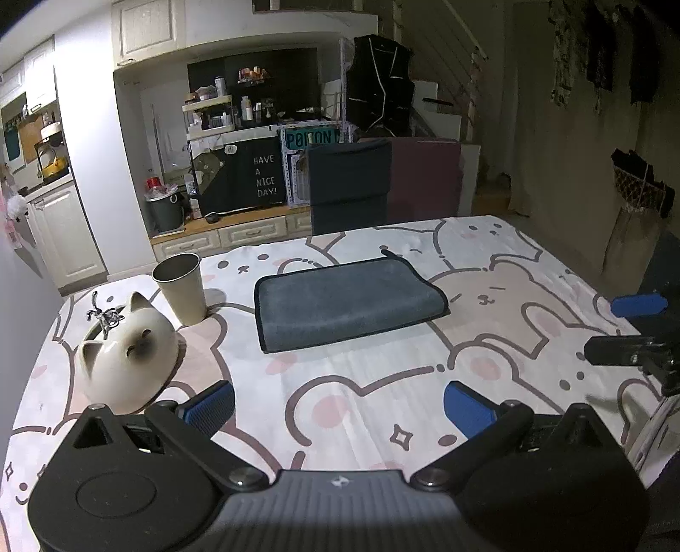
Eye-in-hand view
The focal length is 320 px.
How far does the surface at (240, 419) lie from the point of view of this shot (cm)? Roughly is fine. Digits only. 36
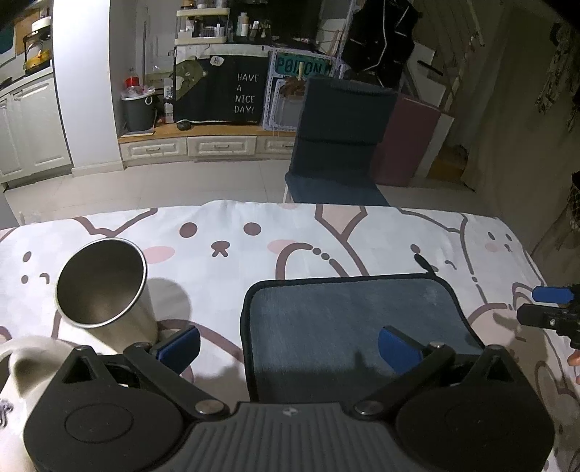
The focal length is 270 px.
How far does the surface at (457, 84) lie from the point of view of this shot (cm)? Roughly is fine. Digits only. 151
